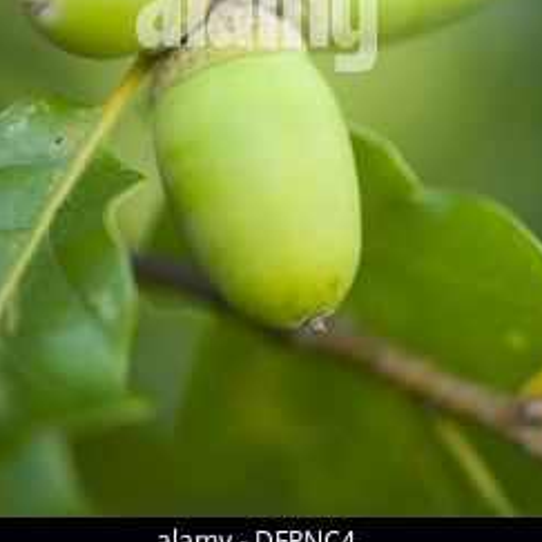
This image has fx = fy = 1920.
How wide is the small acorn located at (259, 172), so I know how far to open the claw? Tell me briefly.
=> I'd put it at 0.6 in.
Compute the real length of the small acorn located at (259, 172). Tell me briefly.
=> Roughly 1.1 in at its longest.
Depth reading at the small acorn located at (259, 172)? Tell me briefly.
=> About 6.4 in from the camera.
